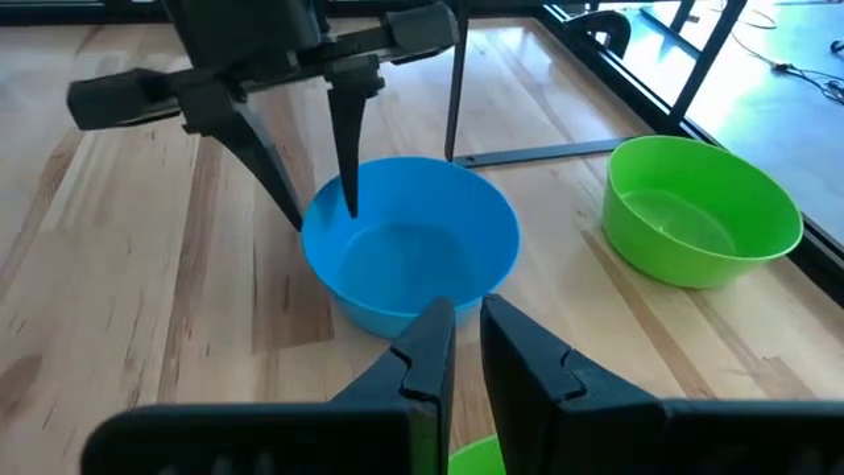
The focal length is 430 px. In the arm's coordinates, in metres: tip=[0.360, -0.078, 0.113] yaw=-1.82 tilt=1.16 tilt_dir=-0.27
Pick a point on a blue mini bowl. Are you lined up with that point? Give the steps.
Blue mini bowl: pixel (410, 257)
Spot straight below the gripper: (440, 474)
Offset right in the picture ≈ -0.018 m
Offset up in the picture ≈ 0.127 m
Picture right, in the arm's axes = (cos(yaw), sin(yaw)) = (cos(-1.82), sin(-1.82)) = (-0.247, -0.969)
Picture up, in the arm's axes = (-sin(yaw), cos(yaw)) = (0.969, -0.247)
Move = offset right * picture right + offset up * picture up = -0.018 * (-0.247, -0.969) + 0.127 * (0.969, -0.247) = (0.128, -0.014) m
New position = tip + move = (0.360, -0.078) + (0.128, -0.014) = (0.488, -0.092) m
Length of the move = sqrt(0.128^2 + (-0.014)^2) = 0.129 m
Lined up (within 0.02 m)? 0.129 >= 0.02, so no
